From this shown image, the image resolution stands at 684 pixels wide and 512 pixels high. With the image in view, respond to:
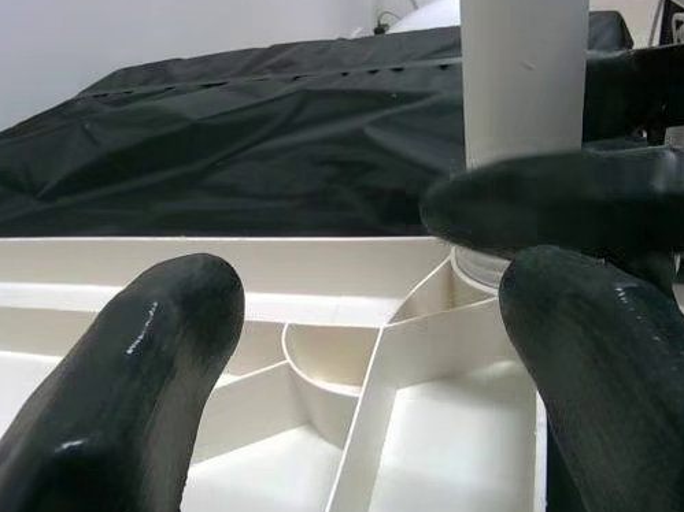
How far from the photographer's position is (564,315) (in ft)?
0.26

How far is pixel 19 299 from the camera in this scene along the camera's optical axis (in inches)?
10.27

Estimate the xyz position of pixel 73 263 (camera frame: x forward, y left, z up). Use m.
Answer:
(0.256, 0.126, -0.004)

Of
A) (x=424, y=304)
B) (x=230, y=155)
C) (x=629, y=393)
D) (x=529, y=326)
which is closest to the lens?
(x=629, y=393)

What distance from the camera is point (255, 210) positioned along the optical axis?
0.29m

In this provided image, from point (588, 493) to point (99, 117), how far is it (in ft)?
1.34

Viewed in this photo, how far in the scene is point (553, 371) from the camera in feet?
0.27

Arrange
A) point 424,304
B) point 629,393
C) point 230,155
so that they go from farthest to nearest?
1. point 230,155
2. point 424,304
3. point 629,393

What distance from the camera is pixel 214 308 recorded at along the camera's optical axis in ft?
0.28

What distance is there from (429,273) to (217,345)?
0.415 feet

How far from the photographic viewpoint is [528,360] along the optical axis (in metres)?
0.09

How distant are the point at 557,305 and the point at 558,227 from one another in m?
0.06

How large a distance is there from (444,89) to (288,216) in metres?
0.18

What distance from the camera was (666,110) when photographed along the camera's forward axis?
162mm

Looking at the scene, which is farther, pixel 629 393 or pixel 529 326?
pixel 529 326

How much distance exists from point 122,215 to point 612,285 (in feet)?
0.94

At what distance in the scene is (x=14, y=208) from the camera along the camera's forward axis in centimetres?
33.7

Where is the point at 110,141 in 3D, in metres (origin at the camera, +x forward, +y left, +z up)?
(0.378, 0.161, 0.079)

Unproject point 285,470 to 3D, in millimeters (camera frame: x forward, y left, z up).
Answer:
(171, 17, -66)

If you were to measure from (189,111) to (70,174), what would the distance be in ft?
0.31

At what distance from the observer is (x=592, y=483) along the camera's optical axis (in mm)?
72

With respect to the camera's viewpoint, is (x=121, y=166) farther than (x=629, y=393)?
Yes

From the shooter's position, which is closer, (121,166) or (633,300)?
(633,300)
